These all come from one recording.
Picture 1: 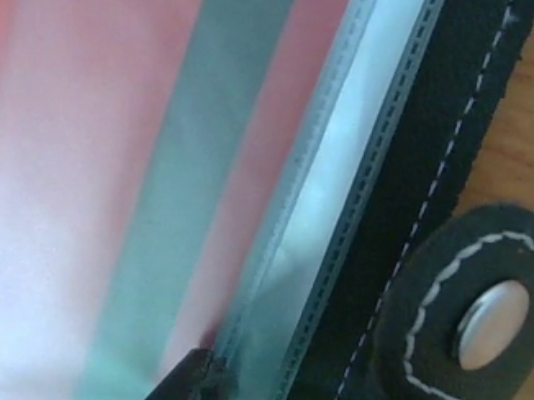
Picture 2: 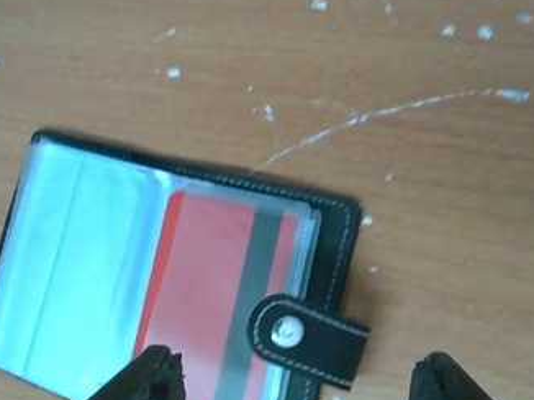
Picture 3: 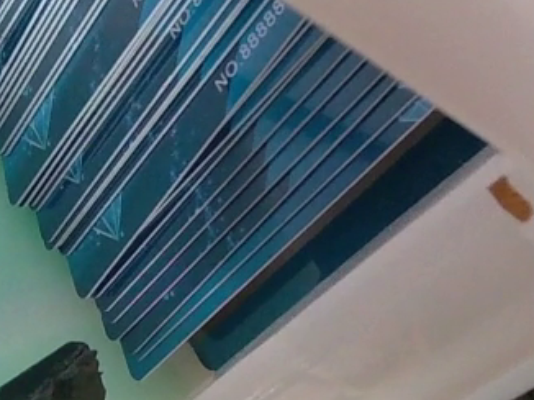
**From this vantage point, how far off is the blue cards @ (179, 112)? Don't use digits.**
Eleven centimetres

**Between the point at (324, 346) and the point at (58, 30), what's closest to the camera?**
The point at (324, 346)

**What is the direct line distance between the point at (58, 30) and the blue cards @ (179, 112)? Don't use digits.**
Three centimetres

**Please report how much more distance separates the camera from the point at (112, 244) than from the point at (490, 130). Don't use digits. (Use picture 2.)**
Five centimetres

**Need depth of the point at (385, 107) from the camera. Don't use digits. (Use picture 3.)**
Nine centimetres

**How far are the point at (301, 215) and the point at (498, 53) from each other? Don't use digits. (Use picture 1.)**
Three centimetres

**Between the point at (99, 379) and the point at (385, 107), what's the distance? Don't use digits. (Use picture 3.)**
Six centimetres

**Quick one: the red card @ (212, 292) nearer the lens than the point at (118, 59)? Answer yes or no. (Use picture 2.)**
Yes

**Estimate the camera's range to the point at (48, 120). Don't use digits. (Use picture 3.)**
Thirteen centimetres

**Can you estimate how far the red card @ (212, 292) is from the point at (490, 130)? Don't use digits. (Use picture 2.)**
Eleven centimetres

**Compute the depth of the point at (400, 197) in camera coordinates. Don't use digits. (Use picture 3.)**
Nine centimetres

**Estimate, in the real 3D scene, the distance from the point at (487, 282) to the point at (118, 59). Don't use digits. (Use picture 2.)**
Eighteen centimetres

